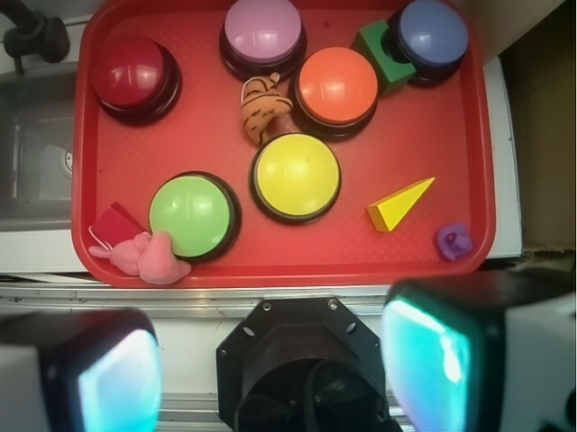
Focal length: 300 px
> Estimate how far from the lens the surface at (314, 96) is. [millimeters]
257 millimeters.
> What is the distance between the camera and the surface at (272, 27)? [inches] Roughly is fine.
10 inches.
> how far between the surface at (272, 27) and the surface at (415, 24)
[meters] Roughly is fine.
0.13 meters.
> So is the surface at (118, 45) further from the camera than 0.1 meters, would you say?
Yes.
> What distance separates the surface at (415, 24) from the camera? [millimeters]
262 millimeters.
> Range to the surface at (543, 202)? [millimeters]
286 millimeters.
